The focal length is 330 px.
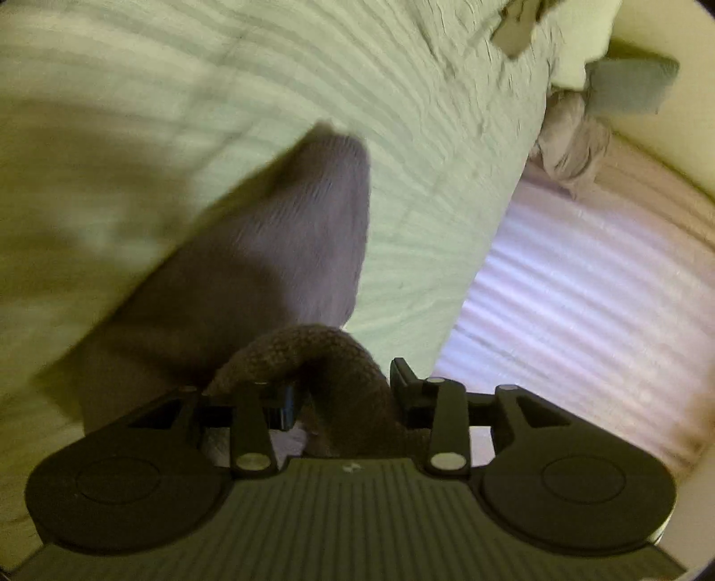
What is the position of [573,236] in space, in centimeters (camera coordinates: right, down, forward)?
(117.0, -26.7, 146.0)

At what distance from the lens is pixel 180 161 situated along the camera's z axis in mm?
143

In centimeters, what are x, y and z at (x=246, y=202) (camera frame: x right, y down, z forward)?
(-6.3, -5.1, 19.0)

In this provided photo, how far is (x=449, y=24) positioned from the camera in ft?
0.886

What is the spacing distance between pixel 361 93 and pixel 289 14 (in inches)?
3.84

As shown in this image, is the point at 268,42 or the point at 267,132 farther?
the point at 267,132

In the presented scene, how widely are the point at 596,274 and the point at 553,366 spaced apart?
557mm

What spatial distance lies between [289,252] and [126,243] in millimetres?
89

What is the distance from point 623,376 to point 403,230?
70.03 inches

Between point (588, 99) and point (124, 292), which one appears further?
point (588, 99)

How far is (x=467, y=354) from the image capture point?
1.807m

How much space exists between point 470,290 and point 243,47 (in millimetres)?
1798

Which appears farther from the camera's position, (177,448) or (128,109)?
(128,109)

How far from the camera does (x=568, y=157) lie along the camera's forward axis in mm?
1293

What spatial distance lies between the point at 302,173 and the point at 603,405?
2.030 meters

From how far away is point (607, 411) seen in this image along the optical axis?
1.388 metres

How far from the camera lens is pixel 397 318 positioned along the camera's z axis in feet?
2.124

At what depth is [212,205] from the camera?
172 millimetres

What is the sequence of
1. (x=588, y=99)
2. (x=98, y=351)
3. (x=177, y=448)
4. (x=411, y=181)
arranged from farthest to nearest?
(x=588, y=99), (x=411, y=181), (x=98, y=351), (x=177, y=448)

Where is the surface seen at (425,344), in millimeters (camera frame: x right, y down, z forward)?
(235, 183, 1032)

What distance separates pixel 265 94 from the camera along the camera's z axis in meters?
0.160

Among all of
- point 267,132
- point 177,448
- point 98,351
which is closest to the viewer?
point 177,448

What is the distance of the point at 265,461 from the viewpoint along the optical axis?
6.1 centimetres
